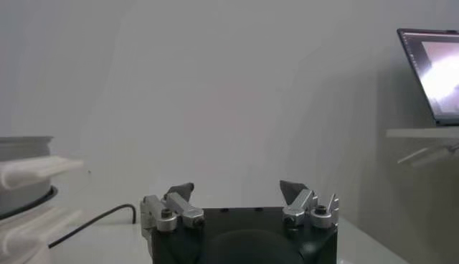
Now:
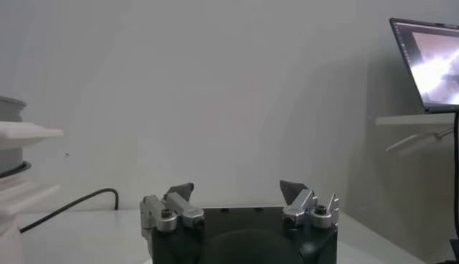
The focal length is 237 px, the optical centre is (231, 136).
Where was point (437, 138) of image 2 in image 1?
[451, 151]
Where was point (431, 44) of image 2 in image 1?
[442, 52]
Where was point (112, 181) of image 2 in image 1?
[130, 197]
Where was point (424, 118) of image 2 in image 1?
[433, 132]
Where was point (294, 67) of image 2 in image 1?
[301, 81]
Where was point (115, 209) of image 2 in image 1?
[133, 222]
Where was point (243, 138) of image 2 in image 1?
[252, 153]
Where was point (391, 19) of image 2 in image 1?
[398, 30]
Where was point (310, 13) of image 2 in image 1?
[315, 28]
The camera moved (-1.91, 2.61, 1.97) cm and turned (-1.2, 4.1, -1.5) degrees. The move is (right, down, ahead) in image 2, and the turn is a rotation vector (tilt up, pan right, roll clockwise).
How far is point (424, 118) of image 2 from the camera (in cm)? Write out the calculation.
In image 1: (433, 132)
Lens distortion: small
With the camera's turn undone = (433, 132) rotated by (1.2, -4.1, 1.5) degrees = (406, 132)
Shift in x = 406 - 424 = -18 px
Pixels from centre = 406 - 231 = 175 px
Depth = (focal length * move right - pixels from centre * move ahead) / shift = (237 * (-1.91) - 175 * 1.97) / (-18) = (-452.67 - 344.75) / (-18) = -797.42 / (-18) = 44.3 cm
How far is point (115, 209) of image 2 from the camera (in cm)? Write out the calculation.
In image 1: (133, 222)
Lens distortion: small
With the camera's turn undone = (133, 222) rotated by (1.2, -4.1, 1.5) degrees = (111, 216)
Shift in y = 216 - 209 = 7 px, too small to triangulate
Estimated depth: about 53.3 cm
